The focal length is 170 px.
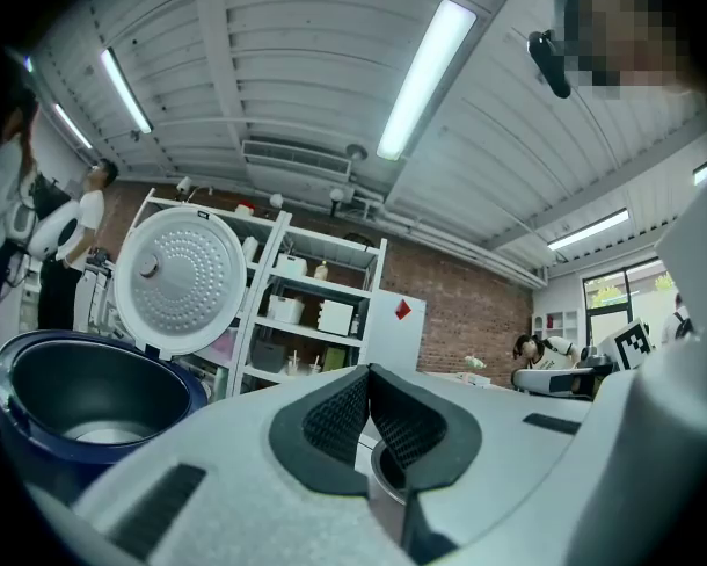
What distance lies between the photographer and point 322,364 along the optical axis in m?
1.552

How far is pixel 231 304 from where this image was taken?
0.270 m

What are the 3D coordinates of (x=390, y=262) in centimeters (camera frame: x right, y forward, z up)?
(48.9, 229.9, 27.2)

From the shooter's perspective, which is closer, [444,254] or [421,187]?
[421,187]

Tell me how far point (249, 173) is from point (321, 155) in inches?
38.33

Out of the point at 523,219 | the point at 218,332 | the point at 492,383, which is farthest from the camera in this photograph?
the point at 492,383

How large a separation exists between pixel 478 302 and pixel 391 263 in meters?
1.619

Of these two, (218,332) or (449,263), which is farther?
(449,263)

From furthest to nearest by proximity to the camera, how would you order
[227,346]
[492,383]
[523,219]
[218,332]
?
[492,383]
[523,219]
[227,346]
[218,332]

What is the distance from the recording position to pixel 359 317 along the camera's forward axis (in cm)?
163.1

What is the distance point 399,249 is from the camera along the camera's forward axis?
236.7cm

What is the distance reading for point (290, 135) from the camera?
1.515m

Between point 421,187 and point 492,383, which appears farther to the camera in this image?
point 492,383

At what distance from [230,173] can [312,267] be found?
201.9 centimetres

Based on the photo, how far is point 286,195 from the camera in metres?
2.074

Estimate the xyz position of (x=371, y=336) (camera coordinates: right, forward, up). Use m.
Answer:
(0.151, 1.459, -0.463)

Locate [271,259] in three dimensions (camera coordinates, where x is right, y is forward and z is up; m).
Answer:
(-0.695, 1.416, 0.199)

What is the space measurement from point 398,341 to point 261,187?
2.439m

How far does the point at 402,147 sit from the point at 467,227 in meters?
1.851

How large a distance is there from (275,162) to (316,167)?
1.673 ft

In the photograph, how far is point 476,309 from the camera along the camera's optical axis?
2.416 metres

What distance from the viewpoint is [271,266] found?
140.8 centimetres

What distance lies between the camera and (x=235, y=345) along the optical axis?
1.204 meters
